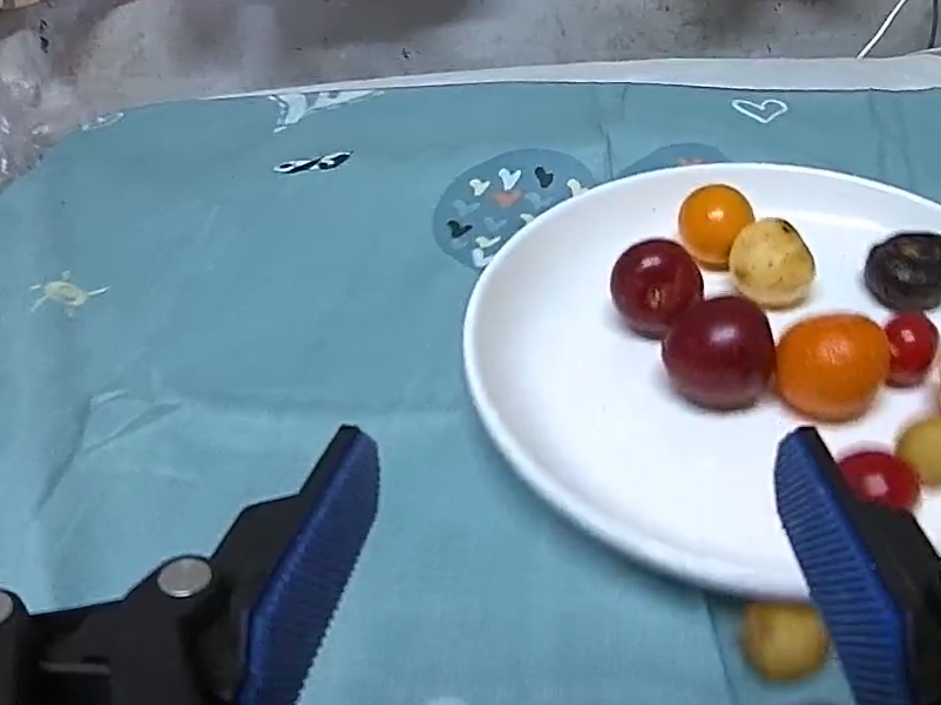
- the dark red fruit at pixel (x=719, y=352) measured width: 4.1 cm
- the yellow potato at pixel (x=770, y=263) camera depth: 30.3 cm
